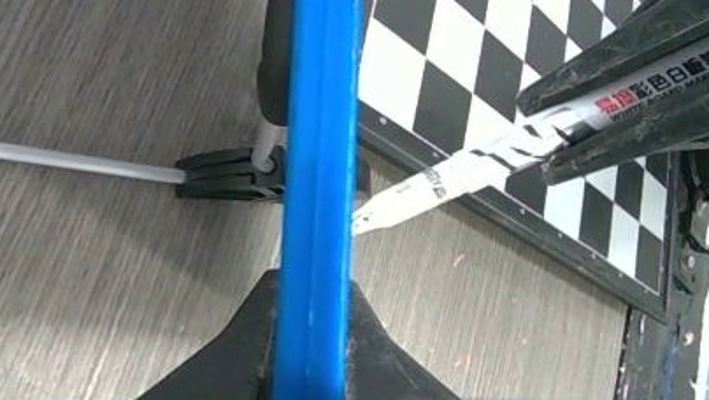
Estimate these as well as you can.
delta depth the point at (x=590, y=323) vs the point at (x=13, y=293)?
About 24.8 cm.
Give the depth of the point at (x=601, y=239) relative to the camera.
Estimated at 43.2 cm.
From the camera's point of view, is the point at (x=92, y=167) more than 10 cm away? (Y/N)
Y
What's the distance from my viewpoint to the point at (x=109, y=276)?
Roughly 23.5 cm.
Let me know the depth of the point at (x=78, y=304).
Its depth is about 22.7 cm.
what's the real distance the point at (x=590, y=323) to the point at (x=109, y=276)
That's roughly 31.7 cm.
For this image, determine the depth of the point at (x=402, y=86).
The depth is 31.8 cm.
